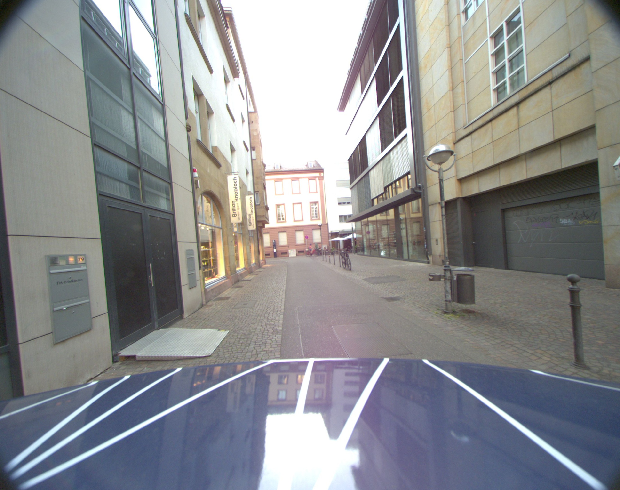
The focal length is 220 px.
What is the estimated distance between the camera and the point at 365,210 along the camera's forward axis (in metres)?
20.9

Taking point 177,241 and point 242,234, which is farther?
point 242,234

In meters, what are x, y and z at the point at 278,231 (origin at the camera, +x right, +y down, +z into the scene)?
(-5.14, -2.11, 35.18)

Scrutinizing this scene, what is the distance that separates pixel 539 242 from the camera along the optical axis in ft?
23.4

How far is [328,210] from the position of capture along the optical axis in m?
35.9

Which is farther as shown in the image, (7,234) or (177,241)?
(177,241)

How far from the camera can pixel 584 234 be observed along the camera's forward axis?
5980 mm

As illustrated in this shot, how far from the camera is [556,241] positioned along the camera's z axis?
6669 mm

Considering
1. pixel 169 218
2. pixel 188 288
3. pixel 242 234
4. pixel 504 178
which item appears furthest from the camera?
pixel 242 234

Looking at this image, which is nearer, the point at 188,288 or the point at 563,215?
the point at 188,288

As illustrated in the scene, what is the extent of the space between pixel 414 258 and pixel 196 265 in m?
12.0

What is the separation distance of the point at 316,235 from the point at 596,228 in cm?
3094

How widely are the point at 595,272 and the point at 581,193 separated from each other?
2.15 meters

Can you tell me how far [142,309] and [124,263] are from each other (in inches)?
35.0

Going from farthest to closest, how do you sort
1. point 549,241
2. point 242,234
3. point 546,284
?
point 242,234
point 549,241
point 546,284

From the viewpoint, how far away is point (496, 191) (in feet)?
26.0

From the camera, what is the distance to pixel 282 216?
35.5 meters

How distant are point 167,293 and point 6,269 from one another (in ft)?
8.88

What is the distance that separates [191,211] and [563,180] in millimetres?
10525

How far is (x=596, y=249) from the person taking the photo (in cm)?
578

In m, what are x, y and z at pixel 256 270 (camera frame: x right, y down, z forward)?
(-3.87, 1.87, 15.86)

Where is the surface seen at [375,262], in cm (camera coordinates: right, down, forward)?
(473, 128, 1601)

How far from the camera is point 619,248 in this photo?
15.8 feet
